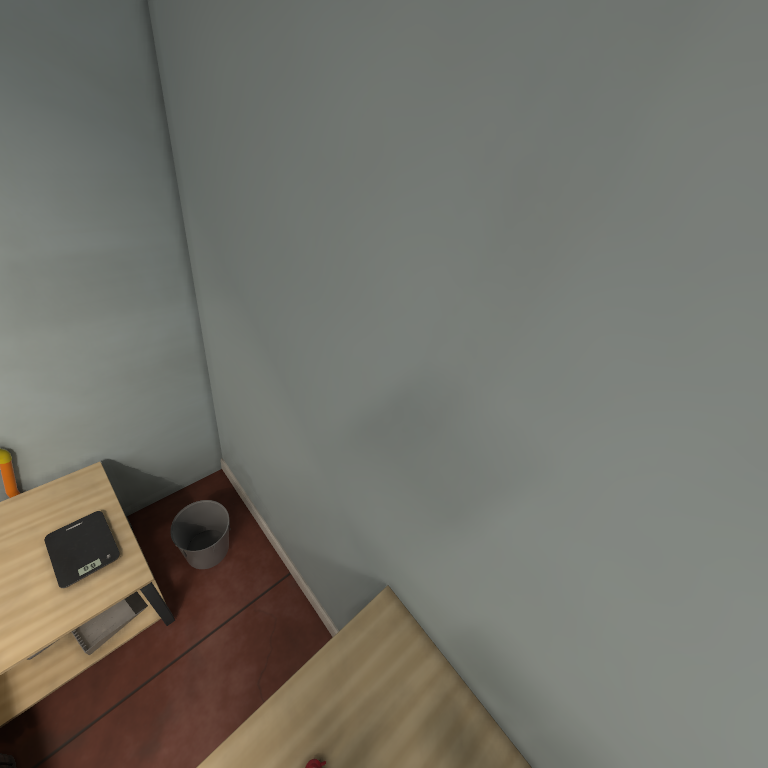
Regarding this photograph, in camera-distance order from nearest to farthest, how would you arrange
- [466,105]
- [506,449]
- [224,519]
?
[466,105] < [506,449] < [224,519]

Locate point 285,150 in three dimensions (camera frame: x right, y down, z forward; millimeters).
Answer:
(-184, -437, 685)

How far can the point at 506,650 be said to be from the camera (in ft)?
2.443

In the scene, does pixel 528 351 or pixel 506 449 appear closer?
pixel 528 351

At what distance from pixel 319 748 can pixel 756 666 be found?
2.675 feet

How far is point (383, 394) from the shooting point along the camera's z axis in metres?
0.736

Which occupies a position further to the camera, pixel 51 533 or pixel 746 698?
pixel 51 533

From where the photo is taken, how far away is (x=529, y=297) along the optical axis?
0.445 m

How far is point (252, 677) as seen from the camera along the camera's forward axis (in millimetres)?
1525

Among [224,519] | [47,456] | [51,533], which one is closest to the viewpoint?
[51,533]

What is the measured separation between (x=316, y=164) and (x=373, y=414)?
0.482m

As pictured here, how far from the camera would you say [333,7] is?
0.499 metres

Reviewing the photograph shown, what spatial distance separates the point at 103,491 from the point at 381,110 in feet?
5.354

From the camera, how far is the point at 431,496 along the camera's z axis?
0.742 metres

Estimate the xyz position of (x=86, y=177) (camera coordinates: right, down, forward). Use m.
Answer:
(-0.792, -0.550, 0.975)

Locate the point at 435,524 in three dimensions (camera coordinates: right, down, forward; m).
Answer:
(0.108, 0.295, 0.768)

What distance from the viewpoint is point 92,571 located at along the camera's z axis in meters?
1.217

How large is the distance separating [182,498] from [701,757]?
7.026 feet

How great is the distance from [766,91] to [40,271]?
1.464 m

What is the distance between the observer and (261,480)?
165.9 centimetres

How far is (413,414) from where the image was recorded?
27.15 inches

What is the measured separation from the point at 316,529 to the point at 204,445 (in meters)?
0.943

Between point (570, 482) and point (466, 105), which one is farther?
point (570, 482)
